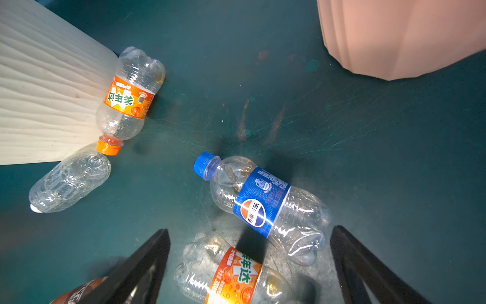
If I poke the right side of the blue-labelled bottle at (281,209), as seen in the image, does it move closer to the blue cap at (201,163)? Answer: yes
Which way in the image would the blue cap at (201,163) need to slide to cover the blue-labelled bottle at (281,209), right or left? Answer: right
